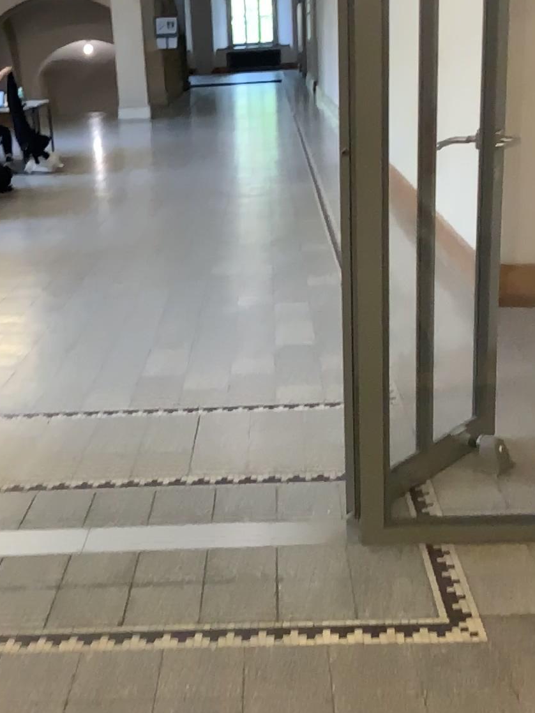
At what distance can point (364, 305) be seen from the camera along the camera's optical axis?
275 cm

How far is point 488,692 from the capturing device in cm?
228

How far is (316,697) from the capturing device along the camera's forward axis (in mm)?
2280

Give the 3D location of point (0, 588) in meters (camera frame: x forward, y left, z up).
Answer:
(2.78, 0.73, -0.64)

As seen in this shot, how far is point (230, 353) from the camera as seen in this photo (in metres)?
4.66

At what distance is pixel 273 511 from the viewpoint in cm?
317

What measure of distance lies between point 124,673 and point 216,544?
0.65 metres

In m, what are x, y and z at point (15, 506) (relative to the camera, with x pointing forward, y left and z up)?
(3.29, 0.82, -0.49)

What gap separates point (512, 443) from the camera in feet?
11.5

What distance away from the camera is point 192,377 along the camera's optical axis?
441 centimetres

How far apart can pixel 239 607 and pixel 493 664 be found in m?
0.65

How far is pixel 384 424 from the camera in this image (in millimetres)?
2916

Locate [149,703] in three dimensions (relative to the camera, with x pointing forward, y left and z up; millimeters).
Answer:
(2280, 266, -777)

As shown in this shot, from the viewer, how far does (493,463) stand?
3.33 m
